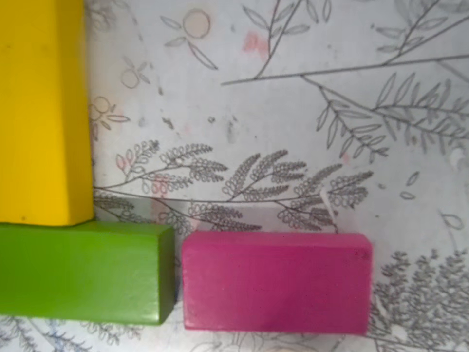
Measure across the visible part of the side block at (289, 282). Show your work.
Real size ≈ 6.0 cm
Opposite edges: (182, 279), (371, 285)
Size in the image = √((371 - 182)² + (285 - 279)²) = 189 px
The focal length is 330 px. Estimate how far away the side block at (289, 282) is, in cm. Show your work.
Distance from the camera = focal length × real size / size in the image = 330 × 6.0 / 189 = 10.5 cm
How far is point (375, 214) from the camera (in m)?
0.113
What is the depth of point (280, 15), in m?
0.103
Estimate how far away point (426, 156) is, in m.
0.109
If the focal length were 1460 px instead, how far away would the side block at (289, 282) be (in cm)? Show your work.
Distance from the camera = focal length × real size / size in the image = 1460 × 6.0 / 189 = 46.3 cm
